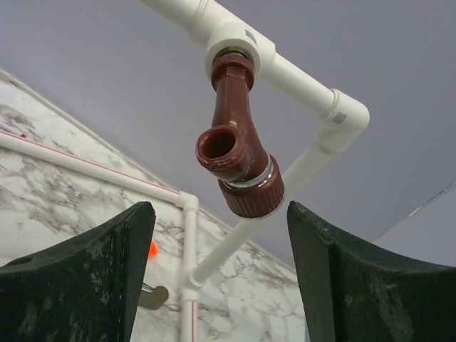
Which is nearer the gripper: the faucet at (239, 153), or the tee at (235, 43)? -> The faucet
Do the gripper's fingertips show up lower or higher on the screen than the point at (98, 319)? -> Higher
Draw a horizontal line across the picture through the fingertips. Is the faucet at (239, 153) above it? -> Yes
